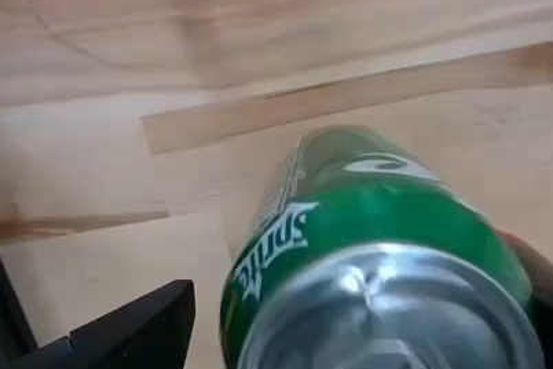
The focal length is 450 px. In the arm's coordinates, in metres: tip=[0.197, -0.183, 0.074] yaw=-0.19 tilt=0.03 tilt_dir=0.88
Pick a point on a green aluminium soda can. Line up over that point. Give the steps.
Green aluminium soda can: at (384, 315)
Where the gripper would land: (352, 300)
Offset right in the picture ≈ 0.001 m
Offset up in the picture ≈ 0.015 m (measured in the arm's xy plane; from this camera angle, the point appears below the landing spot)
Picture right, in the arm's axes = (cos(yaw), sin(yaw)) = (cos(-0.19), sin(-0.19)) = (0.982, -0.189)
Picture up, in the arm's axes = (-sin(yaw), cos(yaw)) = (0.189, 0.982)
Move = offset right * picture right + offset up * picture up = 0.001 * (0.982, -0.189) + 0.015 * (0.189, 0.982) = (0.004, 0.015) m
Goal = tip + move = (0.197, -0.183) + (0.004, 0.015) = (0.201, -0.168) m
Distance to move = sqrt(0.004^2 + 0.015^2) = 0.016 m
Lined up before moving (within 0.02 m)? 0.016 < 0.02, so yes
